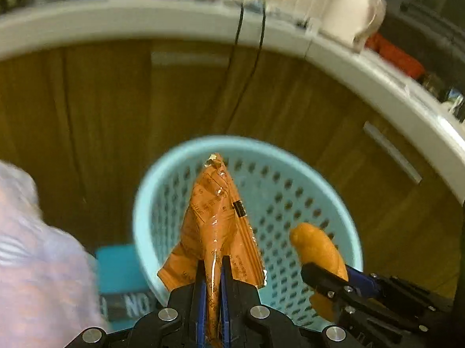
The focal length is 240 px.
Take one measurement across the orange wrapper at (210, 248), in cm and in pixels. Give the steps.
Physical span ≈ 5.0 cm
Endpoints: (180, 237), (264, 270)
Apparent span = sqrt((264 - 180)^2 + (270 - 237)^2) = 90 px
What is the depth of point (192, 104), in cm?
42.1
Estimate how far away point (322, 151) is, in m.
0.47
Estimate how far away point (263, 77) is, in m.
0.44
